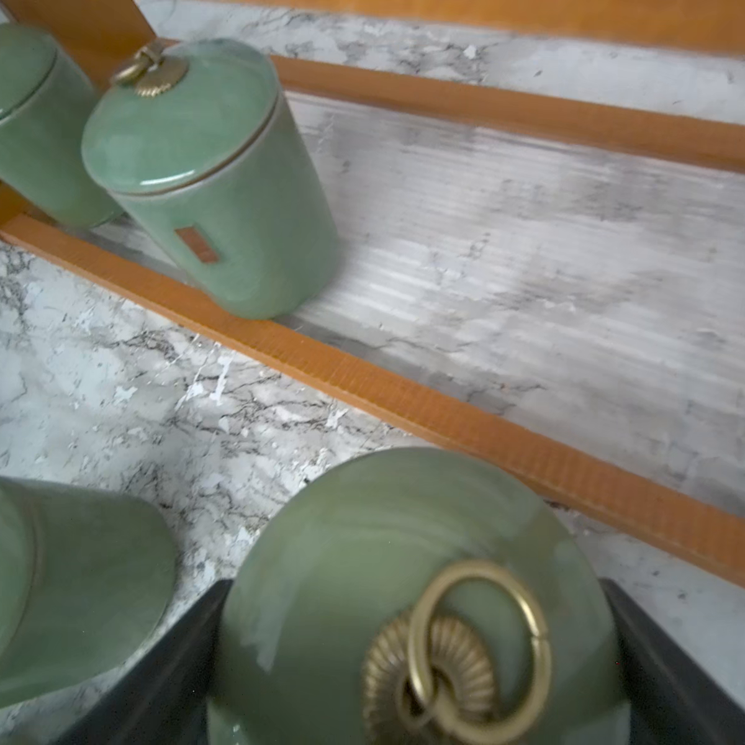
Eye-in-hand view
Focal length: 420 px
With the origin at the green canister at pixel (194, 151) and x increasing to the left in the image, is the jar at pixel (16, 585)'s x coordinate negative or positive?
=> positive
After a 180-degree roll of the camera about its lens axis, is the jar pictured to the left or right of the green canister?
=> right
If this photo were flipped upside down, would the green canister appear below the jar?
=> yes
